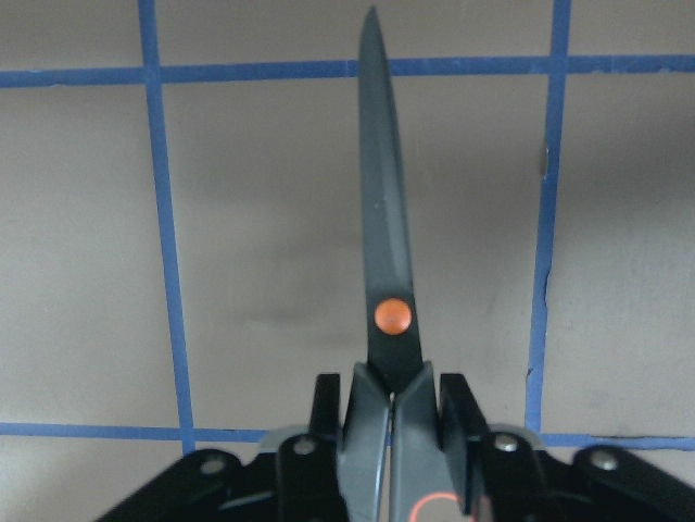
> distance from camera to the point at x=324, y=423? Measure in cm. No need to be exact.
13 cm
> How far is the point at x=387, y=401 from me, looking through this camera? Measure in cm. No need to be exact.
14 cm
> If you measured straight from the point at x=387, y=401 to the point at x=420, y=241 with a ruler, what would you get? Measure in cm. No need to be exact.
19 cm
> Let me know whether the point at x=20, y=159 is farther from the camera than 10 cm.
Yes
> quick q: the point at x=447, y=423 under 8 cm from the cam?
No
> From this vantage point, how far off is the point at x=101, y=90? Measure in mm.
315 mm
